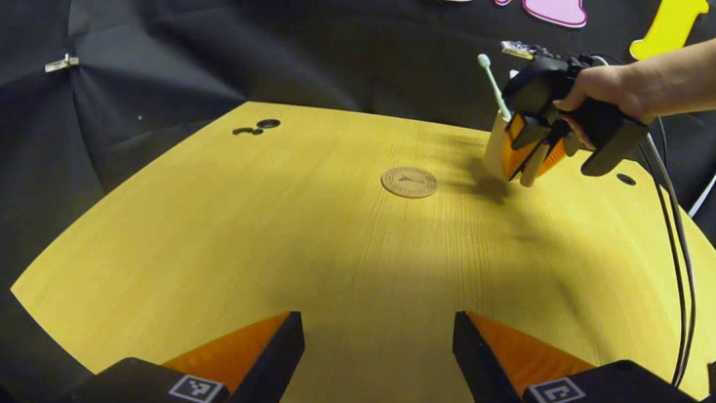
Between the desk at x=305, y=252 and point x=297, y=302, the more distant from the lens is the desk at x=305, y=252.
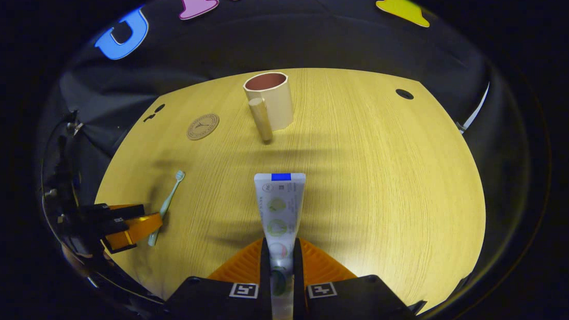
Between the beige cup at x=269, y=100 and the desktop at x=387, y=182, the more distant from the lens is the beige cup.
